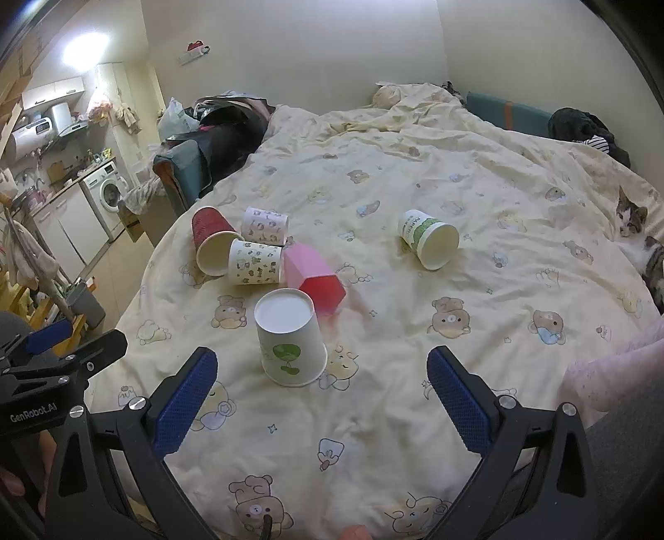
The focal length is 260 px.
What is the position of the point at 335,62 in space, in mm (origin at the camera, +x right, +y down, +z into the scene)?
(89, -1416, 1256)

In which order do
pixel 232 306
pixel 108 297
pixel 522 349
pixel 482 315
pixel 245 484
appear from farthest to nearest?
pixel 108 297 → pixel 232 306 → pixel 482 315 → pixel 522 349 → pixel 245 484

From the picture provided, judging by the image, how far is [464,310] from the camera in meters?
0.276

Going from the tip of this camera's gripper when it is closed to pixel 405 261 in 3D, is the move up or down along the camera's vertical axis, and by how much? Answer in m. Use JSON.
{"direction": "up", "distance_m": 0.058}

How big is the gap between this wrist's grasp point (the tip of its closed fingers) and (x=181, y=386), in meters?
0.074

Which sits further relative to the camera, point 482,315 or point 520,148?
point 520,148

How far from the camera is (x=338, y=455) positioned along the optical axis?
182 millimetres

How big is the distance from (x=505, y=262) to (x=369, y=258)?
21.6 cm

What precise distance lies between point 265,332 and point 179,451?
164 mm

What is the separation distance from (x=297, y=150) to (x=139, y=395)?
33.89 inches

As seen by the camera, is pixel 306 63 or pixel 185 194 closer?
pixel 185 194

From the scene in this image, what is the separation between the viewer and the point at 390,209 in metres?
0.456

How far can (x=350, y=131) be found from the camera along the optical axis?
43.31 inches

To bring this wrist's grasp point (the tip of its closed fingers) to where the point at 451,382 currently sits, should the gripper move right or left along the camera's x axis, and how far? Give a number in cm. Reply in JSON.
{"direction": "right", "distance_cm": 4.8}

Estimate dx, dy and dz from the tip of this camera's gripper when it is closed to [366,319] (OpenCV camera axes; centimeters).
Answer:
(5.2, 1.5, 16.9)

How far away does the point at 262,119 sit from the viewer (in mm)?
1152

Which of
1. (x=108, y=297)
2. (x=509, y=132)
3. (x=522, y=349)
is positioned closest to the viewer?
(x=522, y=349)

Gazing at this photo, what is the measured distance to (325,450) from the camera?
7.32 inches

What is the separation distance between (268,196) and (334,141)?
563 mm

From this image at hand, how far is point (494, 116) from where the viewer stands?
3.096 feet

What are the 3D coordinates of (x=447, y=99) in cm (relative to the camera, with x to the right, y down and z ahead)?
(68.3, -95.4, 101.2)

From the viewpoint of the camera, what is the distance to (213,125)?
105.7 centimetres

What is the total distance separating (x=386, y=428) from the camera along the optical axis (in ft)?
0.626

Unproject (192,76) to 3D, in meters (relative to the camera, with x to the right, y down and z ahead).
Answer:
(-0.893, -1.382, 1.190)

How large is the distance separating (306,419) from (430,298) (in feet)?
0.687

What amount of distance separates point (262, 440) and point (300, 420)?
1.63 inches

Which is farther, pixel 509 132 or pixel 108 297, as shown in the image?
pixel 108 297
